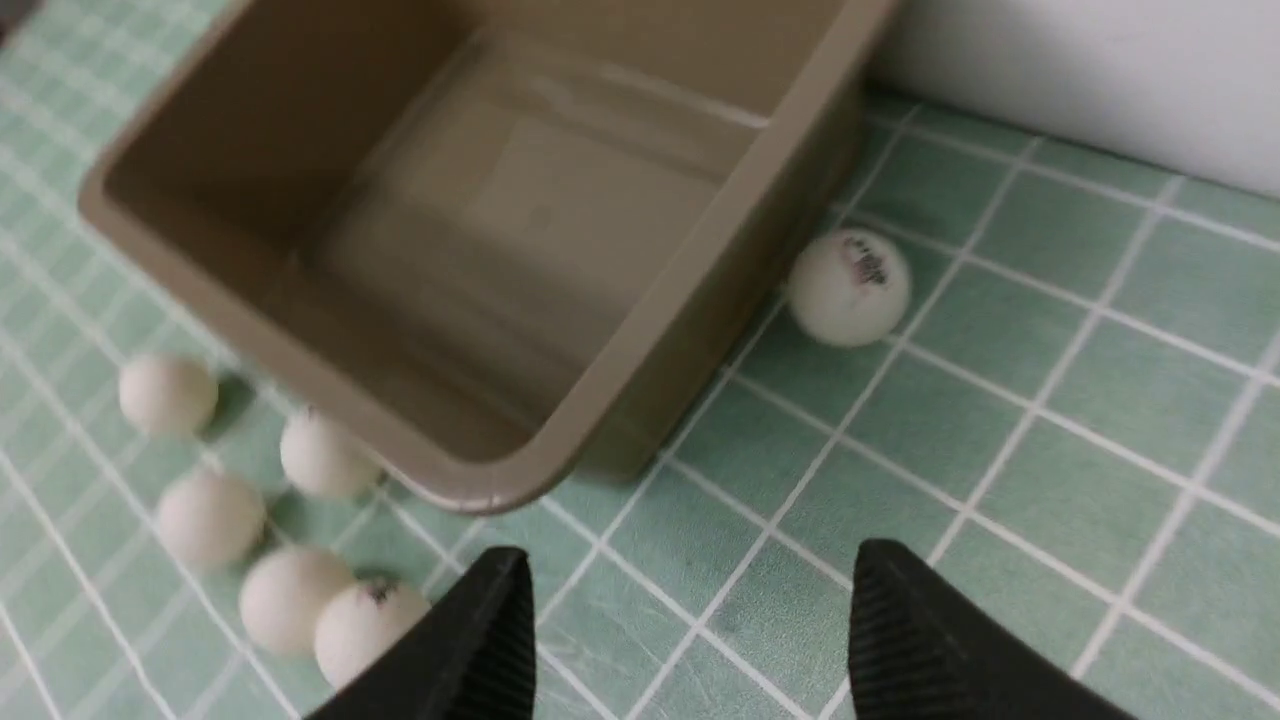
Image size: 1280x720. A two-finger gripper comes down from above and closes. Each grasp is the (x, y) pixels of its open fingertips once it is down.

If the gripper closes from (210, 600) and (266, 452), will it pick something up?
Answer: No

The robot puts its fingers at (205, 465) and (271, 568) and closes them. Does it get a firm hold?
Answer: Yes

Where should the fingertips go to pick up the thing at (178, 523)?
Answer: [[170, 580], [278, 470]]

